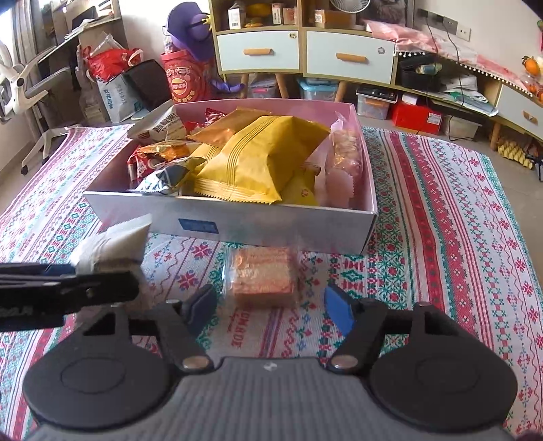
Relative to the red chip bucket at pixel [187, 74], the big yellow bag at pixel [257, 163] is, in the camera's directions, 16.3in right, 30.0in down and 36.0in back.
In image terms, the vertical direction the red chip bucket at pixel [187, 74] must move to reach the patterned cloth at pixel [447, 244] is down.
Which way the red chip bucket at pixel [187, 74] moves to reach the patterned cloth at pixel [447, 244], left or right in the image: right.
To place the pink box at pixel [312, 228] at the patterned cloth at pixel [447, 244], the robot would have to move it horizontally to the right in the image.
